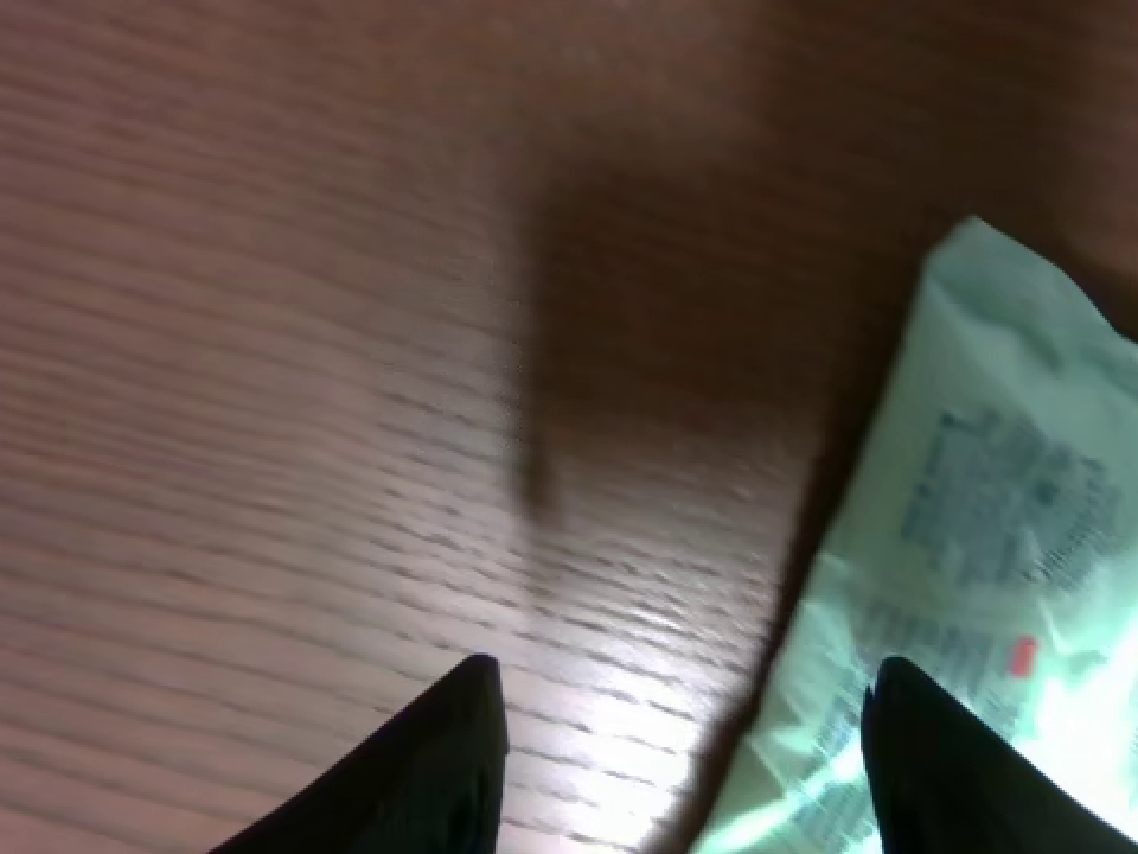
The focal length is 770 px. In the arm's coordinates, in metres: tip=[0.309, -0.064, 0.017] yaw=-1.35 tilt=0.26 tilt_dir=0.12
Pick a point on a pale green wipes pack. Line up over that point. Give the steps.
Pale green wipes pack: pixel (1124, 601)
Where the gripper would land: (669, 604)
Offset right in the picture ≈ 0.058 m
Offset up in the picture ≈ 0.012 m
Picture right, in the arm's axes = (cos(yaw), sin(yaw)) = (cos(-1.35), sin(-1.35)) = (0.219, -0.976)
Picture up, in the arm's axes = (-sin(yaw), cos(yaw)) = (0.976, 0.219)
Move = offset right × picture right + offset up × picture up = 0.058 × (0.219, -0.976) + 0.012 × (0.976, 0.219) = (0.024, -0.054) m
Goal = tip + move = (0.309, -0.064) + (0.024, -0.054) = (0.333, -0.118) m
Length of the move = √(0.024² + (-0.054)²) = 0.059 m
Lined up to begin with (within 0.02 m)? 0.059 ≥ 0.02, so no
